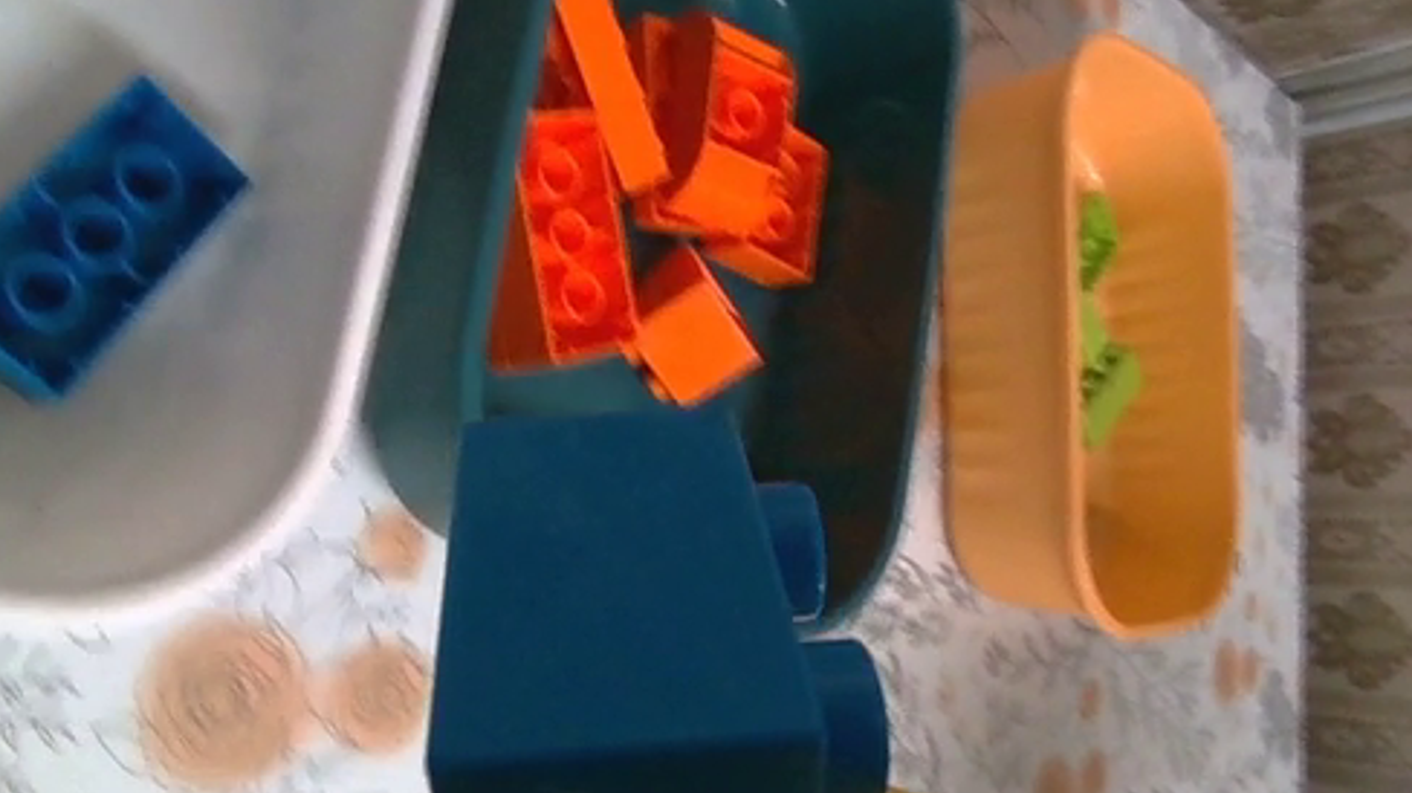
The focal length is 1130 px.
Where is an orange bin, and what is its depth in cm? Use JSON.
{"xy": [1008, 455], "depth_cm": 44.0}
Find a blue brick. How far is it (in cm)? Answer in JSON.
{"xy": [614, 713], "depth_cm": 5.7}
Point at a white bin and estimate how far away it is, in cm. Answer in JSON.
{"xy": [143, 539], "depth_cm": 21.2}
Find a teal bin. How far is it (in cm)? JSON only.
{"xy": [866, 50], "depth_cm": 38.7}
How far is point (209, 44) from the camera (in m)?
0.263
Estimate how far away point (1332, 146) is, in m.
0.838
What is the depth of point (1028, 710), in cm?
51.5
